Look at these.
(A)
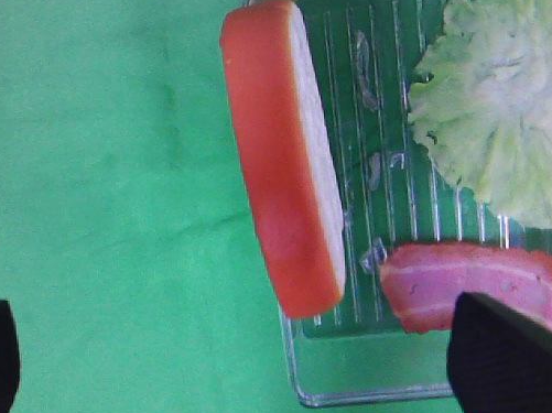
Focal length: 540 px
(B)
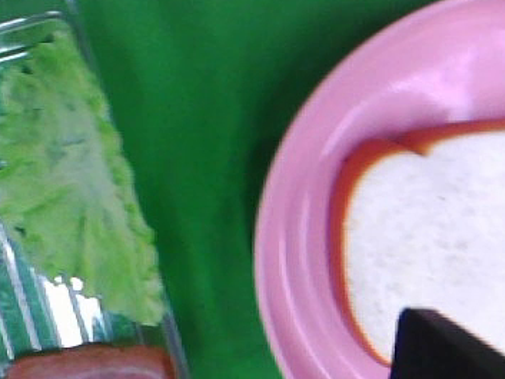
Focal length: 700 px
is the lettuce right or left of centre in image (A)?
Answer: right
